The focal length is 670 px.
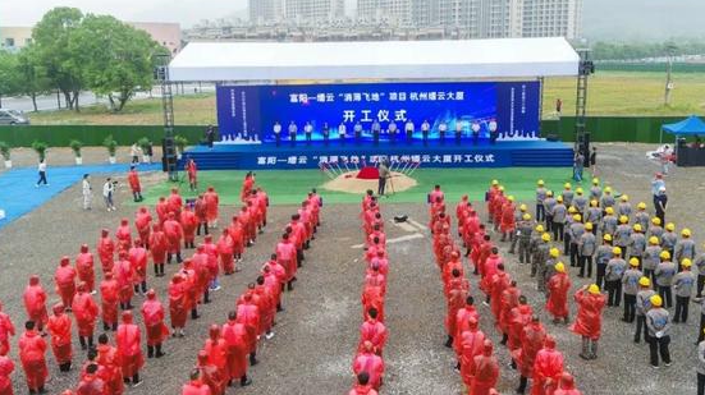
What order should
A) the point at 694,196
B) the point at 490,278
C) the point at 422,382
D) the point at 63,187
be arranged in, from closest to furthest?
the point at 422,382 → the point at 490,278 → the point at 694,196 → the point at 63,187

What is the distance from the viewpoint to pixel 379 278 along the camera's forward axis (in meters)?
10.6

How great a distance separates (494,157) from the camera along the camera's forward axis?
25137 mm

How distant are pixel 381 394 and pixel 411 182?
14337 mm

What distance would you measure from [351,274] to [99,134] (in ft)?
78.2

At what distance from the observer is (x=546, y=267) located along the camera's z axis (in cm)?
1195

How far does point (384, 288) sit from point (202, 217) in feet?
24.2

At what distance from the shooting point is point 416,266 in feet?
46.4

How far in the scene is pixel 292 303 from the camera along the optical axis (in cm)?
1238

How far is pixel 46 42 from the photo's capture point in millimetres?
46094

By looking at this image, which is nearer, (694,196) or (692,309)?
(692,309)

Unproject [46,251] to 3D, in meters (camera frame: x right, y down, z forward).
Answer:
(-7.17, 1.26, 16.15)

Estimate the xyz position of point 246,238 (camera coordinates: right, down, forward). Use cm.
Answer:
(-249, 96, 1589)

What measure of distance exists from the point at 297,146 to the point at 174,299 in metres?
16.4

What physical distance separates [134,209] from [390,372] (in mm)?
12967

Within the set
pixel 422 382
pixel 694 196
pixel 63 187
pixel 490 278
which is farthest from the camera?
pixel 63 187

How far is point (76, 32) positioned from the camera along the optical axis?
145 feet

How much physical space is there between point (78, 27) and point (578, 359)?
143 feet

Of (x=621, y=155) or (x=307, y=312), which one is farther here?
(x=621, y=155)

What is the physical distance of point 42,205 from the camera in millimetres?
21126

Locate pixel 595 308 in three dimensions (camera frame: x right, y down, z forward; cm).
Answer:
(349, 160, 944)

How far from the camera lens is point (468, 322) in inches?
344

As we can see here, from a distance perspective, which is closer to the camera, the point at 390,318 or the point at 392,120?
the point at 390,318
